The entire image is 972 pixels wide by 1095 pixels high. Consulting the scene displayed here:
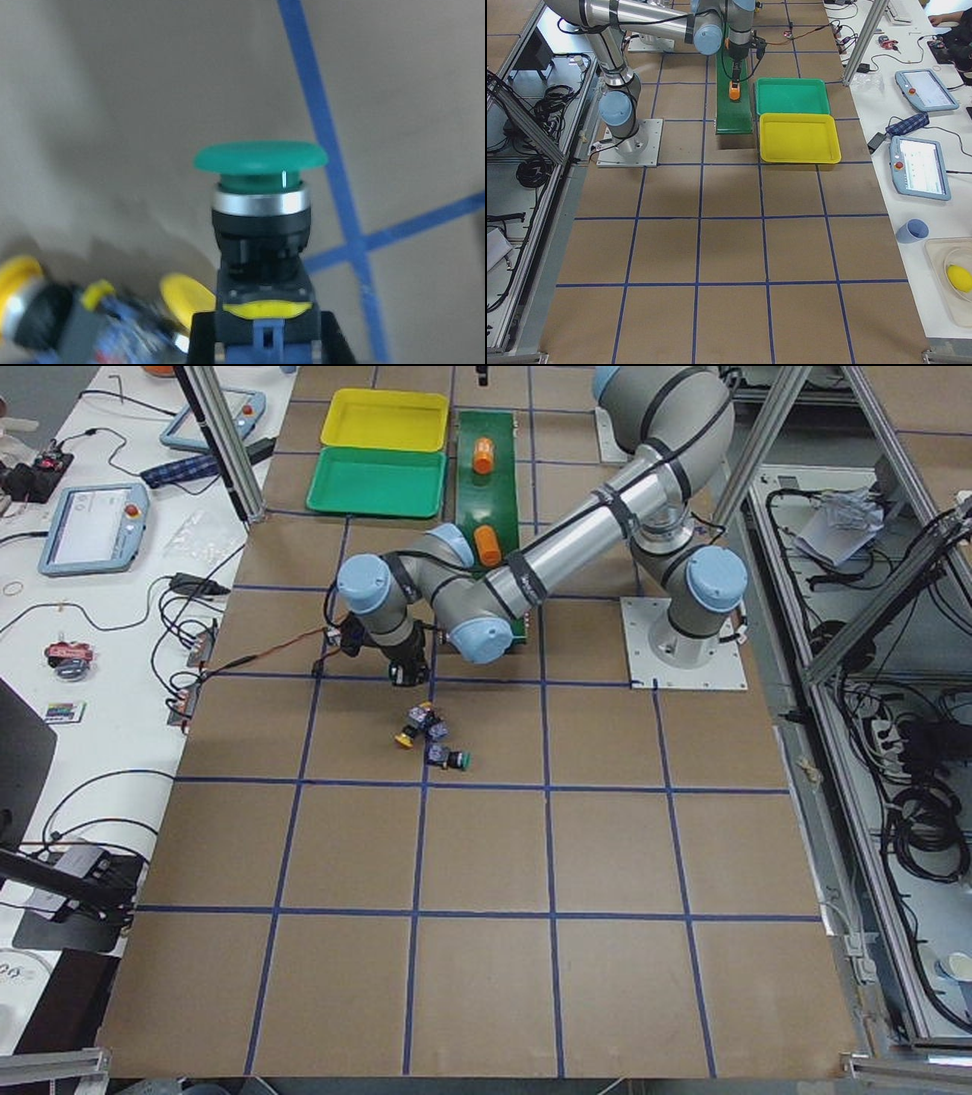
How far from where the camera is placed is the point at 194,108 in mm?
214

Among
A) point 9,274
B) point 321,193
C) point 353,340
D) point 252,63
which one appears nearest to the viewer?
point 9,274

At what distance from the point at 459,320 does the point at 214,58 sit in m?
0.20

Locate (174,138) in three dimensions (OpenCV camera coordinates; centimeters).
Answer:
(-3.1, -2.0, 21.6)

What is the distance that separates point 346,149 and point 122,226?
113 mm

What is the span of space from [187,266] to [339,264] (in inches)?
3.10

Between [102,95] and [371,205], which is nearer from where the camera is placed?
[102,95]

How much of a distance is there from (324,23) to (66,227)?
149 millimetres

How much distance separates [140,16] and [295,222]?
0.392 ft

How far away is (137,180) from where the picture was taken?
21.8cm

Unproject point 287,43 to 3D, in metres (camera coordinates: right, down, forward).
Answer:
(0.020, -0.062, 0.214)

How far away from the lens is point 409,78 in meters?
0.23

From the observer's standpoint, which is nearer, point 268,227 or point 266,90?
point 268,227

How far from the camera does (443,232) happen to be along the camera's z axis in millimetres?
258

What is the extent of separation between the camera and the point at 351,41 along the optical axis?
0.22 m

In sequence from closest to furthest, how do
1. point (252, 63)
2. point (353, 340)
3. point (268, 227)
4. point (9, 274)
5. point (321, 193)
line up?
point (268, 227), point (9, 274), point (252, 63), point (321, 193), point (353, 340)

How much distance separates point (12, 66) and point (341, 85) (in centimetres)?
14.4

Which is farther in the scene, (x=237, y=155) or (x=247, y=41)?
(x=247, y=41)

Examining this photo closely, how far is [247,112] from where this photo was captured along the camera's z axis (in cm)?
21.9

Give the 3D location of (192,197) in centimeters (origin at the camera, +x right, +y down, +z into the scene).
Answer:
(-2.4, 0.7, 22.5)

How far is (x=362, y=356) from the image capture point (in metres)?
0.27

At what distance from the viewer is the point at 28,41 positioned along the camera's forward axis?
0.19m

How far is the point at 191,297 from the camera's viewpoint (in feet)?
0.69
